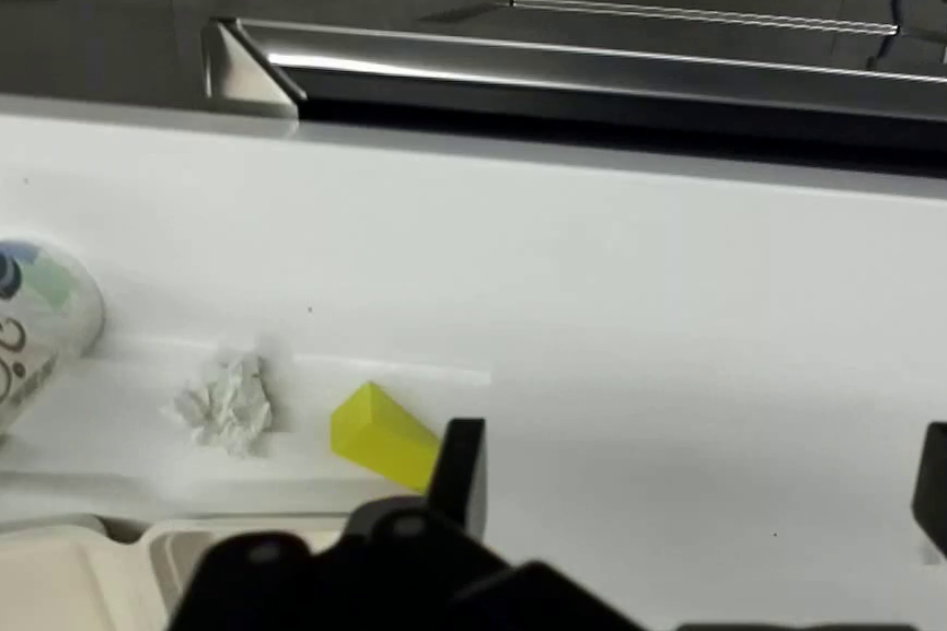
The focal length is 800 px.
1. If the tissue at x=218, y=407 were slid sideways to the nearer side edge of the photo, which edge would it reach, left or right?
left
2. If the tissue is towed to the left on screen, is it being pulled toward the yellow block at x=383, y=440?
no
